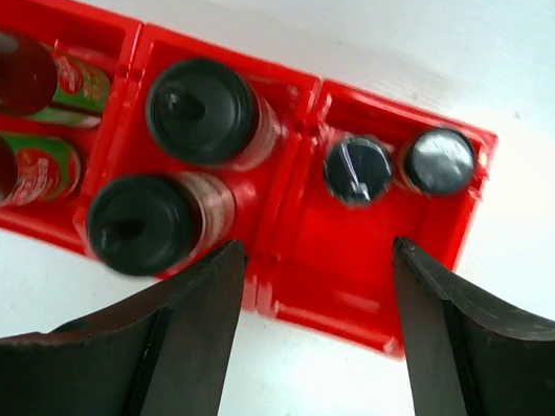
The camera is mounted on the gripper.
What distance separates the black knobbed lid @ (201, 106) from the camera?
(a) 1.617 m
(b) 0.447 m
(c) 0.235 m
(d) 0.850 m
Answer:
c
How far must the jaws travel forward to reach the level of the red tray @ (320, 253)?
(a) 0.104 m
(b) 0.068 m
(c) 0.159 m
Answer:
a
Still short of the white black-lidded jar @ (437, 163) after the jaws advance 0.14 m straight ahead?
(a) No
(b) Yes
Answer:
a
Give me the side offset to the black knobbed lid @ (201, 106), measured from the fingertips.
(a) 0.069 m left
(b) 0.069 m right
Answer:
a
